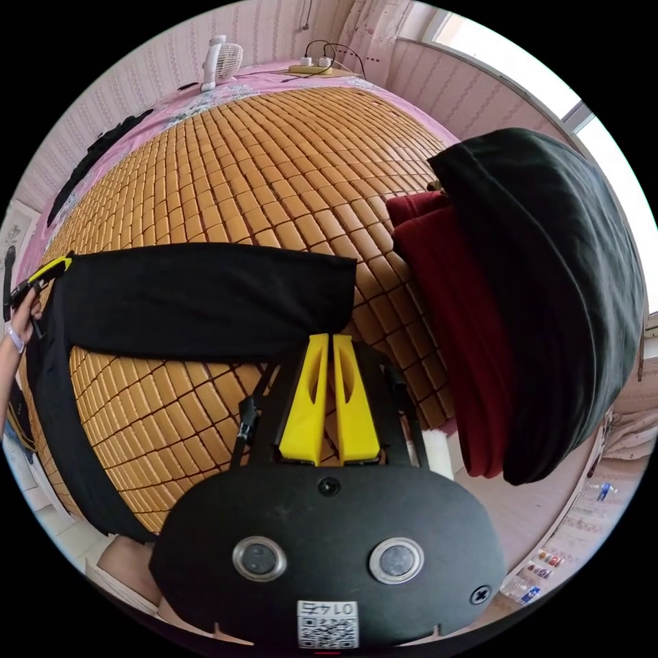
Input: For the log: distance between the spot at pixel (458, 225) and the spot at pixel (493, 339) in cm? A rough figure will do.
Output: Approximately 8 cm.
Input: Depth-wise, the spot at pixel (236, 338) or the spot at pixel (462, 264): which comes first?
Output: The spot at pixel (462, 264).
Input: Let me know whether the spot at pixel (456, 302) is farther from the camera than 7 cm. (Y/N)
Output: Y.
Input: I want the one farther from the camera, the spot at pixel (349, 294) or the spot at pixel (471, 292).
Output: The spot at pixel (349, 294).
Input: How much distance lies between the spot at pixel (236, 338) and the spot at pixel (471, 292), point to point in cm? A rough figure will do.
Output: Approximately 19 cm.
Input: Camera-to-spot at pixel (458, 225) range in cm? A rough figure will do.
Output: Approximately 10 cm.
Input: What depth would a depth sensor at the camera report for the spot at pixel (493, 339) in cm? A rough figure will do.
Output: Approximately 9 cm.
